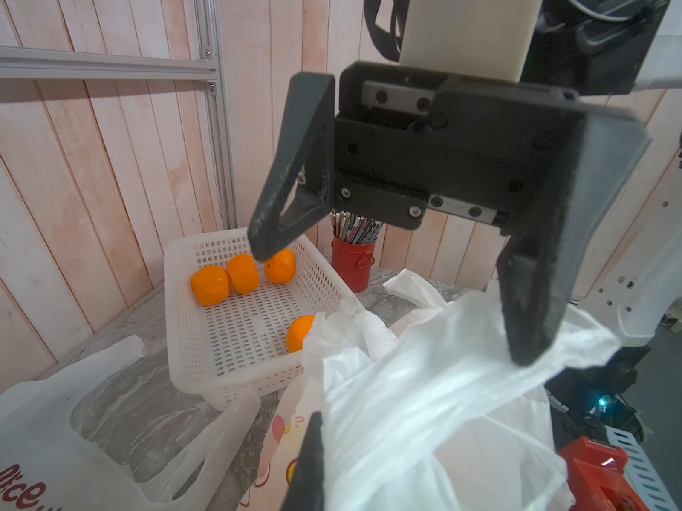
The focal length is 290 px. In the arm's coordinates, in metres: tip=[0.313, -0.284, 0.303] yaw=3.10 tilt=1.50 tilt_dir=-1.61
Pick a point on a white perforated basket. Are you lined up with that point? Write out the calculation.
White perforated basket: at (248, 328)
Spot straight below the gripper: below the picture
Error right in the picture: about -0.141 m
Error up in the picture: about 0.323 m
Picture right, in the arm's axes = (cos(yaw), sin(yaw)) = (cos(3.10), sin(3.10)) = (-0.999, 0.042)
Picture up, in the arm's axes = (-sin(yaw), cos(yaw)) = (-0.042, -0.999)
Move = error right * picture right + error up * picture up = -0.141 * (-0.999, 0.042) + 0.323 * (-0.042, -0.999) = (0.127, -0.329) m
Goal = tip + move = (0.313, -0.284) + (0.127, -0.329) = (0.440, -0.613) m
Length of the move = sqrt(0.127^2 + (-0.329)^2) = 0.353 m
Lined up (within 0.02 m)? 0.353 >= 0.02, so no
